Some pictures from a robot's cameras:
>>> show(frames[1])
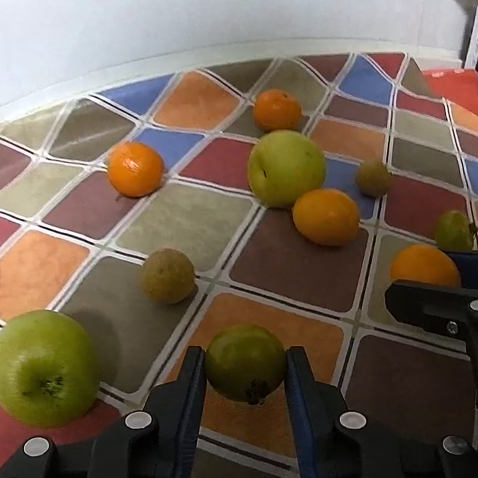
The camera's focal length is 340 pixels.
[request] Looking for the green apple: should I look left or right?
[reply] Left
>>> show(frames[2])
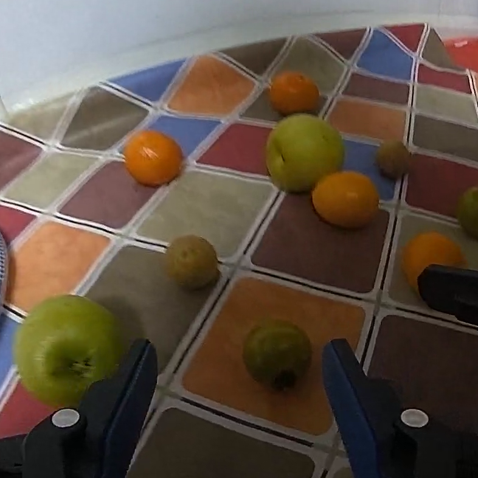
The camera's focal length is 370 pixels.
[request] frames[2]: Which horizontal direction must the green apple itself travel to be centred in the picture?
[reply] Right
